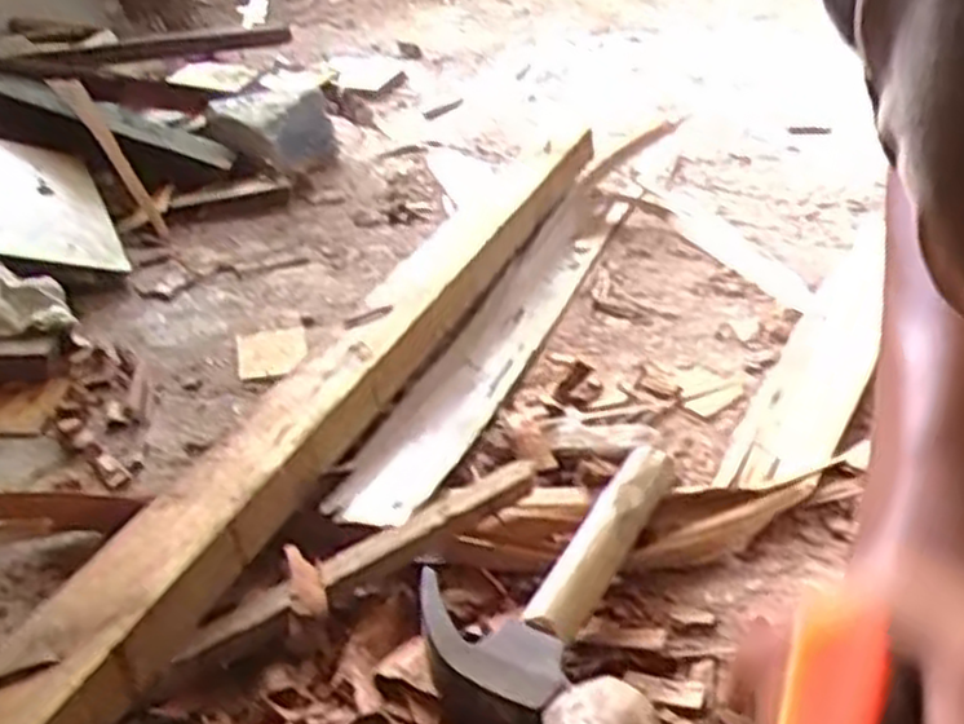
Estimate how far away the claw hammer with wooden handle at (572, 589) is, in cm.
57.0
